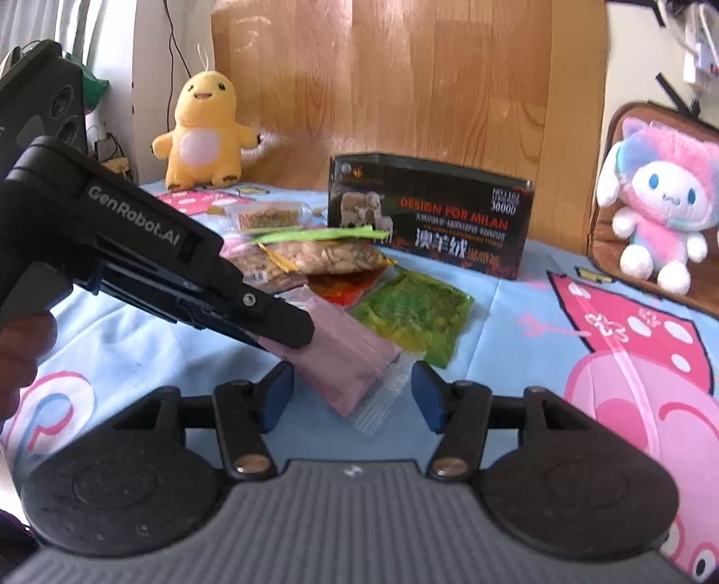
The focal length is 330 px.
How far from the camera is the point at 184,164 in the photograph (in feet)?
1.64

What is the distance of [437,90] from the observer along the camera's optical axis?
1.412 ft

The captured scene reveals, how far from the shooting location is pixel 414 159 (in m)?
0.39

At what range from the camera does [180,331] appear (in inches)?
7.79

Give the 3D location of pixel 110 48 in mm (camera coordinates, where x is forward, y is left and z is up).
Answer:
(526, 622, 624)

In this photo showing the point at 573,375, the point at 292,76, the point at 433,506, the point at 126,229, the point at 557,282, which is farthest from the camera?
the point at 292,76

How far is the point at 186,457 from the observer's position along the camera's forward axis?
53mm

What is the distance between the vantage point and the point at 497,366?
0.18 metres

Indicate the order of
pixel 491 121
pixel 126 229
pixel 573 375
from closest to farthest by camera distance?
1. pixel 126 229
2. pixel 573 375
3. pixel 491 121

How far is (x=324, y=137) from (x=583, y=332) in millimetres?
512

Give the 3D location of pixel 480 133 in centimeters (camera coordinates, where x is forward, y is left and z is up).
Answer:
(43.2, -19.3, 23.0)

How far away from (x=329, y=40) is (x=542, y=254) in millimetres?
482

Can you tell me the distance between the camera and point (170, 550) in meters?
0.03

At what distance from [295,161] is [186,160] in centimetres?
19.7

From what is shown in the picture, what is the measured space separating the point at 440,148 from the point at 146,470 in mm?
524

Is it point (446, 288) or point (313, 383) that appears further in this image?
point (446, 288)

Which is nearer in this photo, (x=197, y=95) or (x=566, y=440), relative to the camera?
(x=566, y=440)

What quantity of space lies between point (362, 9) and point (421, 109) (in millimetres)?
208

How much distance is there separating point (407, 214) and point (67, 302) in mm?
318

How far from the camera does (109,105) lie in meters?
0.60

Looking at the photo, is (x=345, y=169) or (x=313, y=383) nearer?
(x=313, y=383)

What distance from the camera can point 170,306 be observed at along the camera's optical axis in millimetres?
157

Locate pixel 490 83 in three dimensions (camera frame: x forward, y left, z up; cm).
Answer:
(38.7, -20.3, 29.5)
